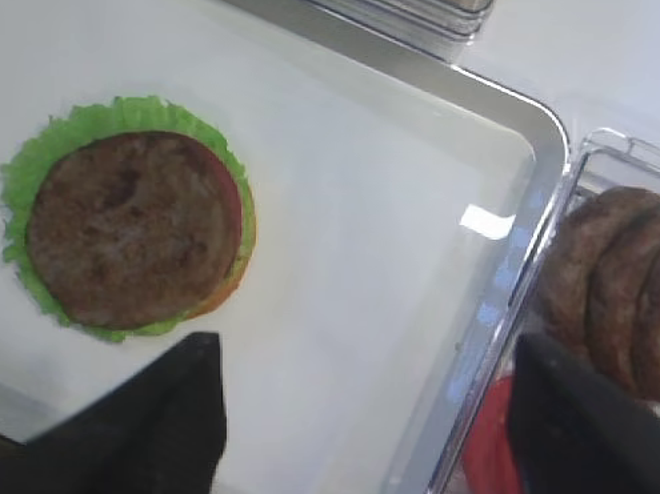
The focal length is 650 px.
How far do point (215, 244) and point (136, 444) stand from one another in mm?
221

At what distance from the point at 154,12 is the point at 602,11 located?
0.240 m

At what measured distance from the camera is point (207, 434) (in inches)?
4.38

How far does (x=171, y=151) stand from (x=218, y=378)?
202 mm

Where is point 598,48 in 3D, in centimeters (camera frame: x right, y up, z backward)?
(14.5, 10.8, -34.6)

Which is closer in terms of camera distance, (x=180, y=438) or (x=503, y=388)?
(x=180, y=438)

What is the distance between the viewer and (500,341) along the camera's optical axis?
1.028ft

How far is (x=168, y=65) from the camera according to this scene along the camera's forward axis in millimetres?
349

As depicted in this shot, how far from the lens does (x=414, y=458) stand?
1.073 ft

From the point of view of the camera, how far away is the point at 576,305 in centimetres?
27.4

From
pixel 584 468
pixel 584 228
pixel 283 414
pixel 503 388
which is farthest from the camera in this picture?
pixel 283 414

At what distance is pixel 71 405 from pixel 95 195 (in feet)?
0.355

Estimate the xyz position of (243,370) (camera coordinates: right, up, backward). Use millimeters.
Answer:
(-44, -63, -334)

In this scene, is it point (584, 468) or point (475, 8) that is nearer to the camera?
point (584, 468)

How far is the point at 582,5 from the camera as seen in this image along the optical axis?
0.348 meters

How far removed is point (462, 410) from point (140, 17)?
0.260 meters

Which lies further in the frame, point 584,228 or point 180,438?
point 584,228

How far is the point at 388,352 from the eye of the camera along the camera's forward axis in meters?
0.335

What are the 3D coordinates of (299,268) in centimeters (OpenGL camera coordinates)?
(-1.6, -1.1, -33.9)

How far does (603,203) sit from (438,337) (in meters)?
0.106

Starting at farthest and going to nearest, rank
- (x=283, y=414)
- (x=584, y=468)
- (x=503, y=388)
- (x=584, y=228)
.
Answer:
(x=283, y=414) → (x=503, y=388) → (x=584, y=228) → (x=584, y=468)

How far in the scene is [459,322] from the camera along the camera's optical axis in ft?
1.098

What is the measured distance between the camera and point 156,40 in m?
0.350
